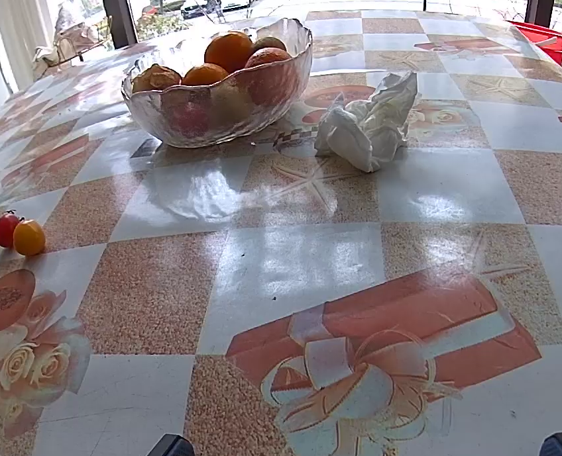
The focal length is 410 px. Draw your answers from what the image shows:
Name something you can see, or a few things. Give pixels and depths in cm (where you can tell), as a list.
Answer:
- crumpled white bag (369,127)
- bowl (217,120): 22.0 cm

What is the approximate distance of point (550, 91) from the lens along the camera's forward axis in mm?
259

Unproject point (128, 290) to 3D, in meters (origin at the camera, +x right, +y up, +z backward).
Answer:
(-0.066, -0.023, -0.166)

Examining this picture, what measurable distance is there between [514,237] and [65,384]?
191mm

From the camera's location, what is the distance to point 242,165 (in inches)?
8.67

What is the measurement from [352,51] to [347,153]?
8.15 inches

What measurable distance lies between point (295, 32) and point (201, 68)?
67 mm

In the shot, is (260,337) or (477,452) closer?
(477,452)

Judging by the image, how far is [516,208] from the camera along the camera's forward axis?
16.4 centimetres

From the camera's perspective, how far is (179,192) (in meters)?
0.212

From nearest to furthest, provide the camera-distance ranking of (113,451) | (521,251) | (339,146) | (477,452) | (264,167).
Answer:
(477,452)
(113,451)
(521,251)
(339,146)
(264,167)

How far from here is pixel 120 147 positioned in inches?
10.85

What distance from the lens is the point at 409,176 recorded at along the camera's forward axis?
0.625 ft

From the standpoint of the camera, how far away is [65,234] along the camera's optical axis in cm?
20.9

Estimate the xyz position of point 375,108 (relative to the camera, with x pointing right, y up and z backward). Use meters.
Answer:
(0.044, 0.062, -0.195)

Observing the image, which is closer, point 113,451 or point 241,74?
point 113,451

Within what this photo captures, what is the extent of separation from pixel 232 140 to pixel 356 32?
246 millimetres

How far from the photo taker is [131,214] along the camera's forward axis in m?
0.207
